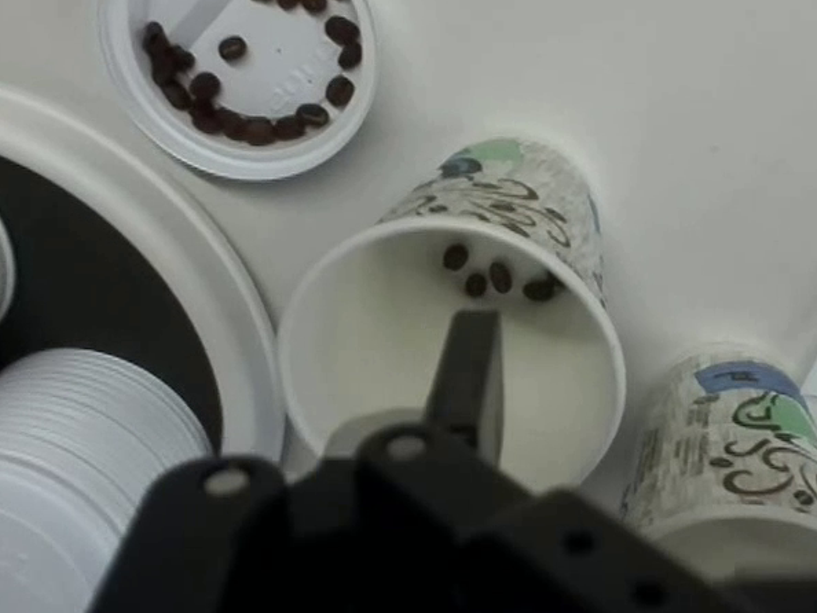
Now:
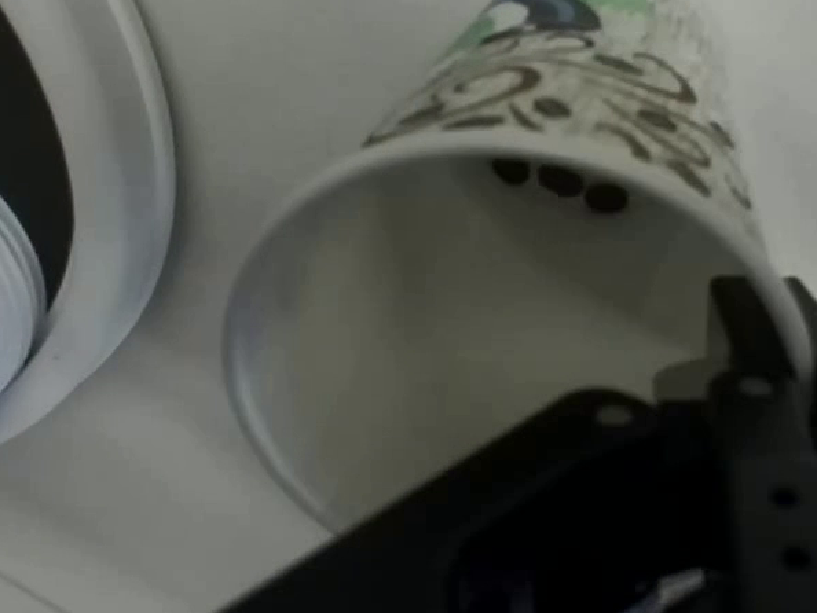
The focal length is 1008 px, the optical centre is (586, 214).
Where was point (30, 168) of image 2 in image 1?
[190, 374]
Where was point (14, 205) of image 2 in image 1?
[185, 399]
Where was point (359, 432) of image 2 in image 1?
hidden
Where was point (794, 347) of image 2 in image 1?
on the gripper
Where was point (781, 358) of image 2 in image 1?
on the gripper
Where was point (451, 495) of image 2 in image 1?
on the gripper
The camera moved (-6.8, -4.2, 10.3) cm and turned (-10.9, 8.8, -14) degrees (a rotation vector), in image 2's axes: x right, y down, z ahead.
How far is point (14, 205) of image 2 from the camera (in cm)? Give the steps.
Match in image 1: (185, 399)
Lens distortion: small
Without the rotation = (185, 399) rotated by (10.9, -8.8, 14) degrees = (-15, 84)
Parallax in y = 84 - 205 = -121 px
Pixels from centre = 84 - 214 = -130 px
Depth = (focal length * move down - pixels from centre * move ahead) / parallax = (1008 * (-4.2) - (-130) * 10.3) / (-121) = (-4233.6 - (-1339)) / (-121) = -2894.6 / (-121) = 23.9 cm
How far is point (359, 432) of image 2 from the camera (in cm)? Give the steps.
Match in image 1: hidden, so can't triangulate
Estimated depth ~ 18.1 cm
